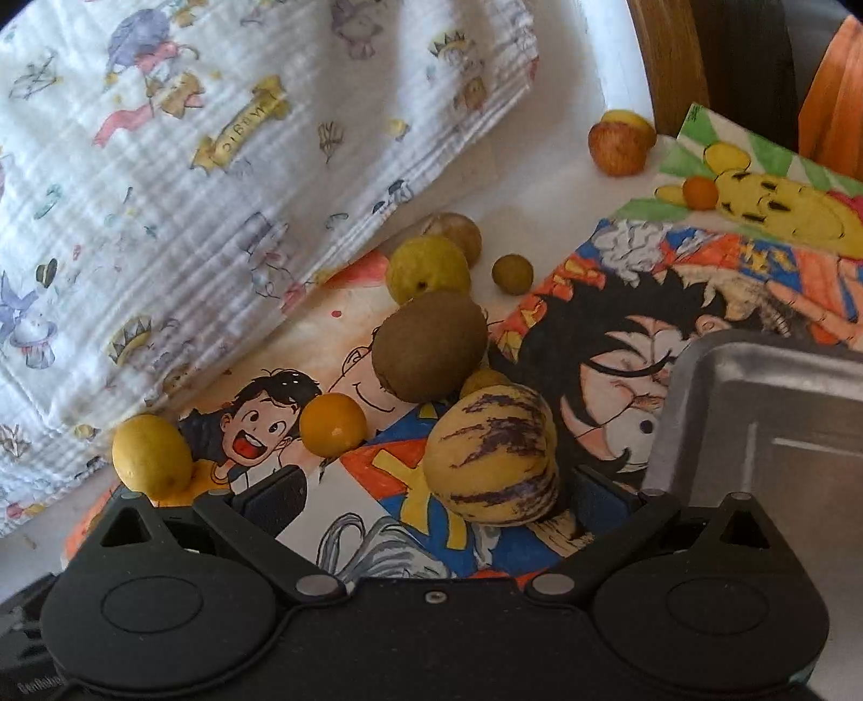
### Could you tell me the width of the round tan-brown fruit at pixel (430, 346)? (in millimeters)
60mm

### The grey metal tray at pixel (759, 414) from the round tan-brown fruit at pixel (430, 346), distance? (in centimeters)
15.7cm

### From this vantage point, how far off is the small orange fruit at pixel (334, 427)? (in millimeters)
193mm

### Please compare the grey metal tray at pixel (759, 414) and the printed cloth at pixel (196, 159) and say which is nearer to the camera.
the grey metal tray

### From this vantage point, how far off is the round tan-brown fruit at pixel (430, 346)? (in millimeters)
183mm

